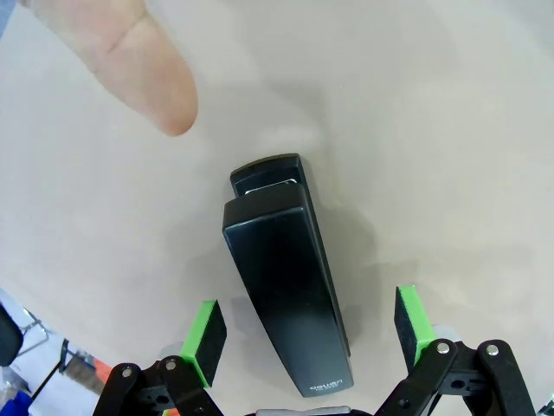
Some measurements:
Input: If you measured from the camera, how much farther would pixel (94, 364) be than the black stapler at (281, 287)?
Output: 105.8 centimetres
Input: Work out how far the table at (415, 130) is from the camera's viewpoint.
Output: 13.7 centimetres
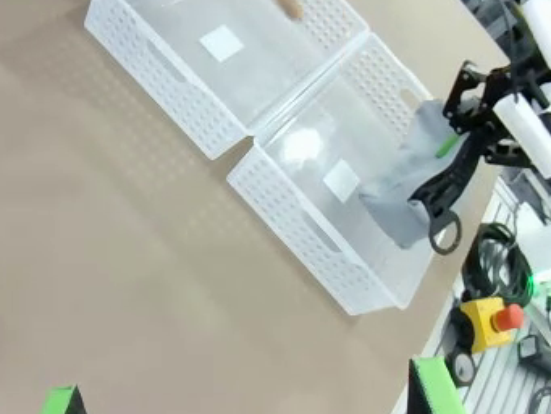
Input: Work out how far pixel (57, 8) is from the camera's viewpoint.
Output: 54.2 centimetres
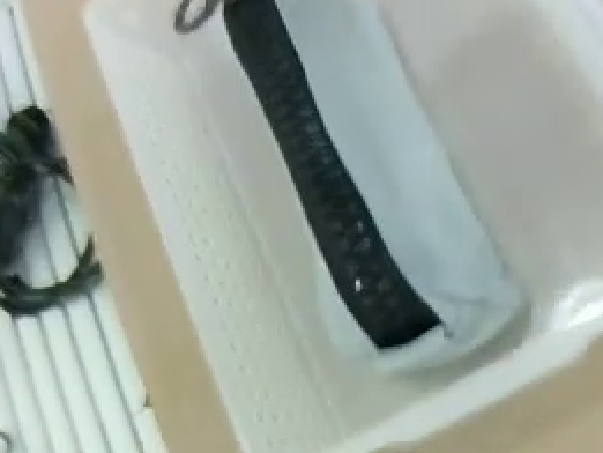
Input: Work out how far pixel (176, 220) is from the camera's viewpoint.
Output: 40.0 centimetres
